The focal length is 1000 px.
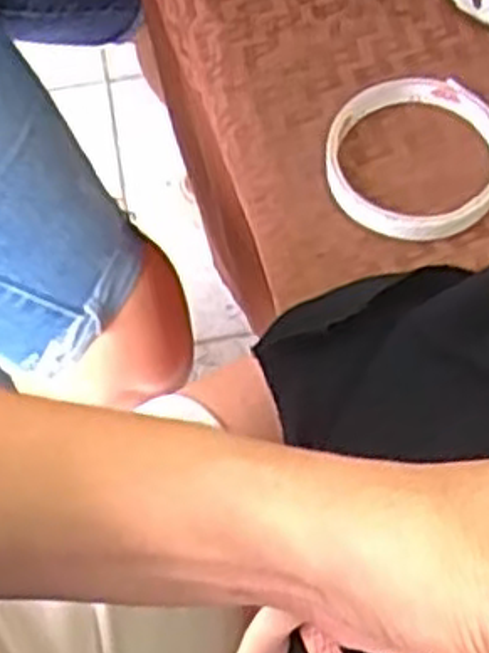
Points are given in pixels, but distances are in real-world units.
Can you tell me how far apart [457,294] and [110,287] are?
33.8 centimetres

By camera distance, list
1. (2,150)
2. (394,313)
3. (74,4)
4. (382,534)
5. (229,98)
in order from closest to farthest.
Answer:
(382,534)
(394,313)
(229,98)
(2,150)
(74,4)

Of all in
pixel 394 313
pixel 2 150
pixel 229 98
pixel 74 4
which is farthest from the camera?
pixel 74 4

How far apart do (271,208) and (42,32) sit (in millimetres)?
480

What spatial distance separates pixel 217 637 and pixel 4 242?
0.994ft

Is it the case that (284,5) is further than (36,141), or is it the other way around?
(36,141)

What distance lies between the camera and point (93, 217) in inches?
28.49

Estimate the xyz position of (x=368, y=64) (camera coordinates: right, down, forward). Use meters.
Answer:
(0.063, -0.131, 0.517)

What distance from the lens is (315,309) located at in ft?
1.464

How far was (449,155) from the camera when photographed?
0.488 metres

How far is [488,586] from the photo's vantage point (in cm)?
22.3

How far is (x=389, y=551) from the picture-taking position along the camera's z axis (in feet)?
0.762

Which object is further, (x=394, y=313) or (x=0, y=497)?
(x=394, y=313)

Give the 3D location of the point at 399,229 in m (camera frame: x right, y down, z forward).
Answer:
(0.070, -0.044, 0.456)

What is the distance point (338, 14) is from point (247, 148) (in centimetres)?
8.9

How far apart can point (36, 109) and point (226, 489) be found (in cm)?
54.7

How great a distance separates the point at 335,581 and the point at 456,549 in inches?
1.27

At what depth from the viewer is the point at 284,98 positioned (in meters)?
0.503

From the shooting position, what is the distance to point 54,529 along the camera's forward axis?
0.925ft

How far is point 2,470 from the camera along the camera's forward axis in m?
0.290

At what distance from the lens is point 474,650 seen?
0.226 m

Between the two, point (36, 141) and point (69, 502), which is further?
point (36, 141)

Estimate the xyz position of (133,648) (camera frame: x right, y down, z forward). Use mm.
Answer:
(-58, 169, 512)
